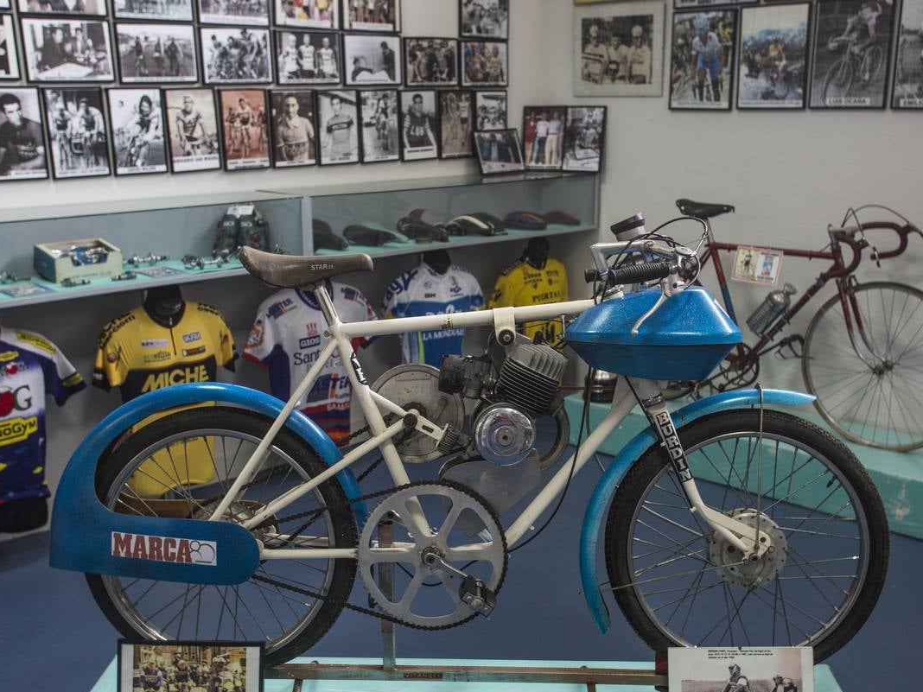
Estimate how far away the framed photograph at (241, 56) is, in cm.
423.4
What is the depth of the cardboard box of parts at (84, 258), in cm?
365.0
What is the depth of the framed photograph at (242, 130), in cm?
433.2
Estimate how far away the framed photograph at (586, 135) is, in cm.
516.8
